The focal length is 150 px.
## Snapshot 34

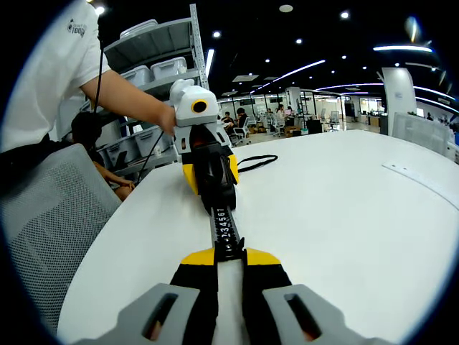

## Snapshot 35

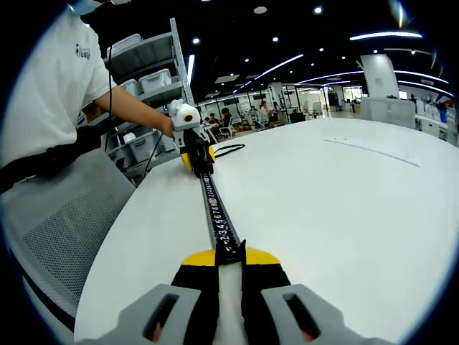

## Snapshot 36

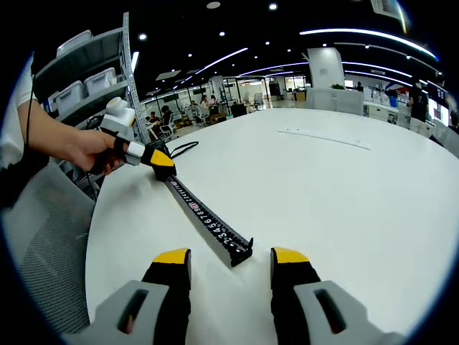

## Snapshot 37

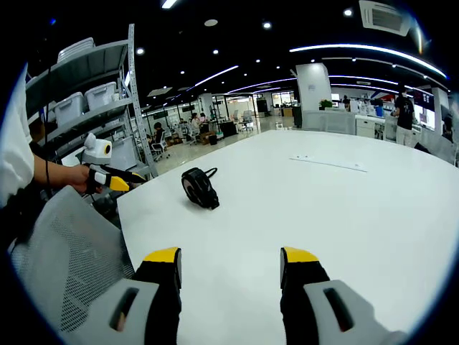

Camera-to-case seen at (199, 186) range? 329 millimetres
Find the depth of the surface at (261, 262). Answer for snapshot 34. 84 millimetres
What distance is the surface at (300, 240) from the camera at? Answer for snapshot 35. 120 millimetres
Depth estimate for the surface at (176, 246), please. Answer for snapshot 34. 144 millimetres
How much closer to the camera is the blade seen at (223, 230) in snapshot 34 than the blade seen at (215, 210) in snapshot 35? 40 millimetres
